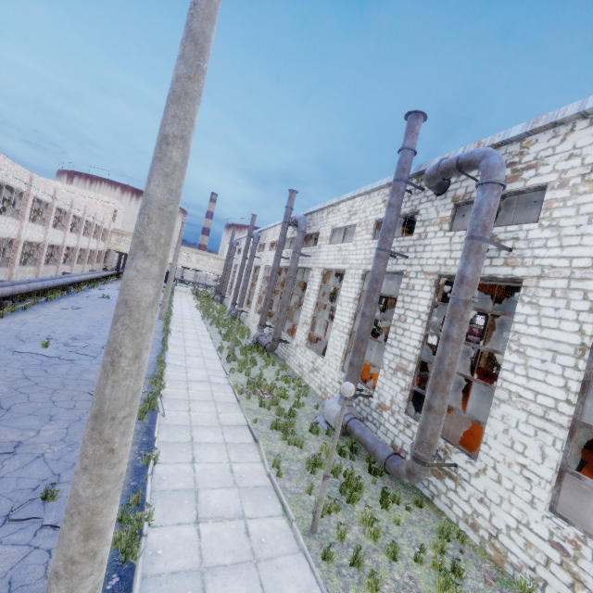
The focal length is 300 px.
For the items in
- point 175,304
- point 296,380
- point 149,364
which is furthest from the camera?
point 175,304

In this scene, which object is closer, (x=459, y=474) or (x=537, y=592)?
(x=537, y=592)

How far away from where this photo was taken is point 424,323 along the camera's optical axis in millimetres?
10570

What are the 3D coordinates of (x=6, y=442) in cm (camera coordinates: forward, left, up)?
(714, 700, -351)

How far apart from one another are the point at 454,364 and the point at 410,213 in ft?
23.0

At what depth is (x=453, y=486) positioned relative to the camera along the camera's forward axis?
8.38 meters

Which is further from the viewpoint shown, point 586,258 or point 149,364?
point 149,364

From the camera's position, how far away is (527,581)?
6480 millimetres

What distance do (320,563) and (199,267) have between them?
52.7 metres

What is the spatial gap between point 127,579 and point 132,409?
4.09 meters

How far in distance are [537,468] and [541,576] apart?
2.11m

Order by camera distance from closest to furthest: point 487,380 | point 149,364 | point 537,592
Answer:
point 537,592 → point 149,364 → point 487,380

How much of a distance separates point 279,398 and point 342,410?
7138 millimetres

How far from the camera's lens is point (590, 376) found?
6.35 m

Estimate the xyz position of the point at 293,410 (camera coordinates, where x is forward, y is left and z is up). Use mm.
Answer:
(12289, 134, -4704)

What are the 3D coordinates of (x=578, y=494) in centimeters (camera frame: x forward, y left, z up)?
(798, -759, -532)

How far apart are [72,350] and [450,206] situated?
1725cm

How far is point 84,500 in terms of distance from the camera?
113 inches

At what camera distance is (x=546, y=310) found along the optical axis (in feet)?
23.7

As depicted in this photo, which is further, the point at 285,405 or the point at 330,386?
the point at 330,386

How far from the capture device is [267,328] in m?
26.2

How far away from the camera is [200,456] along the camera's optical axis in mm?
8422

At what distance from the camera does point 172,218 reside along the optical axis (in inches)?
117
